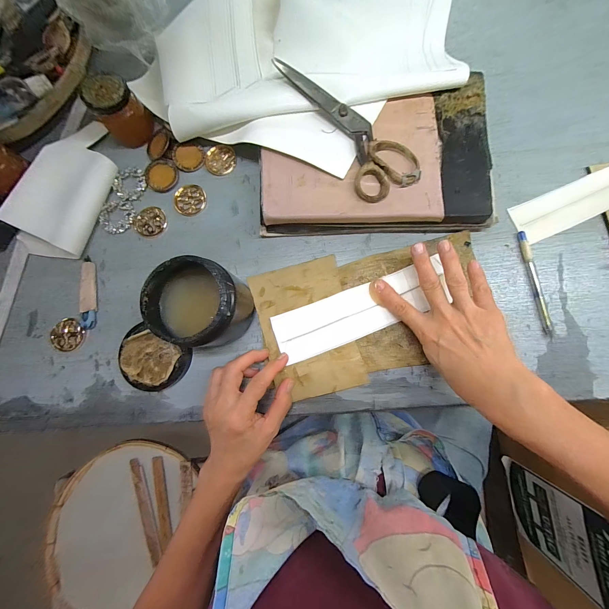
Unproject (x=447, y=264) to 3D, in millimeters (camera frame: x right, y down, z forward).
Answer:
(160, -45, 288)

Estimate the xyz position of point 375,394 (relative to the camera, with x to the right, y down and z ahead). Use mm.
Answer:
(90, 115, 328)

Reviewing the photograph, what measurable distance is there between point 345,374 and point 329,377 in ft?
0.07

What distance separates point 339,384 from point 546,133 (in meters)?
0.46

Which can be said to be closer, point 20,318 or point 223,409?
point 223,409

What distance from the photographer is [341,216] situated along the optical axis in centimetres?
31.8

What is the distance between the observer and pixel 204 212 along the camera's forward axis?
0.38 m

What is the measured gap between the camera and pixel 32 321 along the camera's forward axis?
359 millimetres

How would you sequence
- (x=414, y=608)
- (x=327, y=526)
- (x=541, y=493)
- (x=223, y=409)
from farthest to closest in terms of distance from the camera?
(x=541, y=493) > (x=223, y=409) > (x=327, y=526) > (x=414, y=608)

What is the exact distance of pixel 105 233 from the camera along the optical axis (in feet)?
1.22

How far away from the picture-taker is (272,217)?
32.1cm

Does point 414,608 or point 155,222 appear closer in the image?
point 414,608

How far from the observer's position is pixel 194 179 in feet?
1.24

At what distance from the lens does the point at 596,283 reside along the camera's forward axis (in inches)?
13.06

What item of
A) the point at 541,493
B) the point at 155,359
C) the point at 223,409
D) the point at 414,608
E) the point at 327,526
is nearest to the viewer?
the point at 414,608

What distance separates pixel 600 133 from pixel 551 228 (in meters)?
0.17

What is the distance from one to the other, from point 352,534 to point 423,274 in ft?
0.87

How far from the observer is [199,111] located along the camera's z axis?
339 millimetres

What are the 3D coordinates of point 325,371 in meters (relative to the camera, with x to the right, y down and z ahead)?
(0.026, 0.085, 0.325)

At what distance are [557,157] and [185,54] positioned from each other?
1.760 ft

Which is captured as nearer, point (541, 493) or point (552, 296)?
point (552, 296)

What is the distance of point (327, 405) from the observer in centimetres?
32.8

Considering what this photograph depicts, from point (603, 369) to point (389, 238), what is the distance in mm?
310
